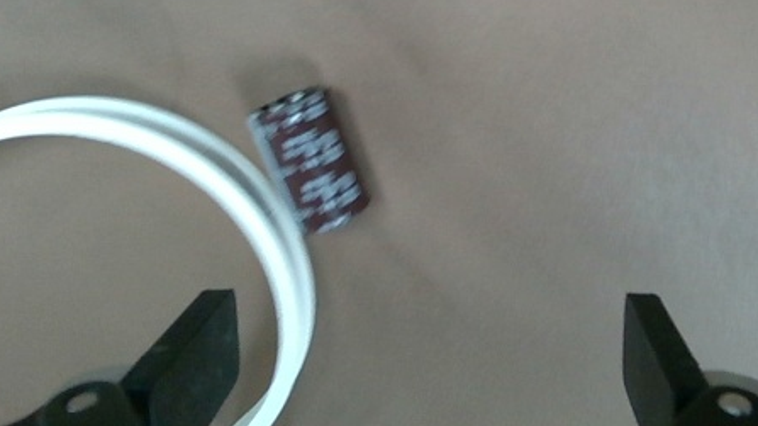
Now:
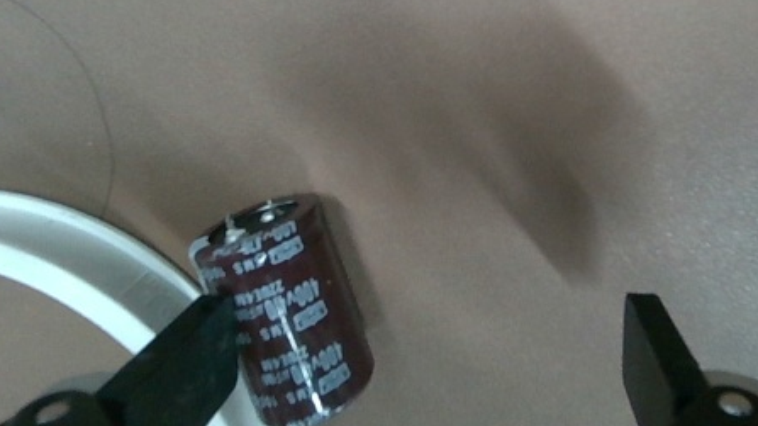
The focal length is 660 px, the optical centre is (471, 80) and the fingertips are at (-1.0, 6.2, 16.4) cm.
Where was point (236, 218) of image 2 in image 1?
[276, 101]
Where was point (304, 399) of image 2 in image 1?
[329, 210]
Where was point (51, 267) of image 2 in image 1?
[153, 136]
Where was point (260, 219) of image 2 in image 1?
[293, 99]
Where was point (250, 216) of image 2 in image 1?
[286, 99]
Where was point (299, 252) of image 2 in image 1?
[323, 112]
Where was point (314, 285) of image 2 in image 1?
[335, 133]
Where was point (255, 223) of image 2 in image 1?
[290, 101]
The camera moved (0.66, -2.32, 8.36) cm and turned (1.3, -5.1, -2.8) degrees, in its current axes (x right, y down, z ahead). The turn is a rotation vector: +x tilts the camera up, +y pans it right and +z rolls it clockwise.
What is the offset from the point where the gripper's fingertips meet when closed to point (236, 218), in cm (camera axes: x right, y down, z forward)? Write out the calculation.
Match in image 1: (276, 101)
Lens distortion: small
With the camera's turn undone = (276, 101) rotated by (-1.3, 5.1, 2.8) degrees = (337, 107)
Disparity in y = 107 − 218 = -111 px
Pixels from centre = 107 − 80 = 27 px
Depth = (focal length × move down − pixels from centre × move ahead) ÷ disparity = (660 × (-2.32) − 27 × 8.36) ÷ (-111) = (-1531.2 − 225.72) ÷ (-111) = -1756.92 ÷ (-111) = 15.8 cm
Right of the camera = (x − centre x) × depth ÷ focal length = (236 − 471) × 15.8 ÷ 660 = -5.6 cm
Down from the camera = (y − centre y) × depth ÷ focal length = (218 − 80) × 15.8 ÷ 660 = 3.3 cm
Offset = (right, down, depth) − fingertips = (-5.6, 3.3, 15.8) − (-1.0, 6.2, 16.4) = (-4.6, -2.9, -0.6) cm
Between the fingers? no
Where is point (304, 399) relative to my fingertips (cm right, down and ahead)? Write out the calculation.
Match in image 1: (329, 210)
Lens distortion: small
With the camera's turn undone = (329, 210) rotated by (-1.3, 5.1, 2.8) degrees = (383, 218)
Disparity in y = 218 − 399 = -181 px
Pixels from centre = 218 − 80 = 138 px
Depth = (focal length × move down − pixels from centre × move ahead) ÷ disparity = (660 × (-2.32) − 138 × 8.36) ÷ (-181) = (-1531.2 − 1153.68) ÷ (-181) = -2684.88 ÷ (-181) = 14.8 cm
Right of the camera = (x − centre x) × depth ÷ focal length = (304 − 471) × 14.8 ÷ 660 = -3.7 cm
Down from the camera = (y − centre y) × depth ÷ focal length = (399 − 80) × 14.8 ÷ 660 = 7.2 cm
Offset = (right, down, depth) − fingertips = (-3.7, 7.2, 14.8) − (-1.0, 6.2, 16.4) = (-2.7, 1.0, -1.6) cm
Between the fingers? maybe
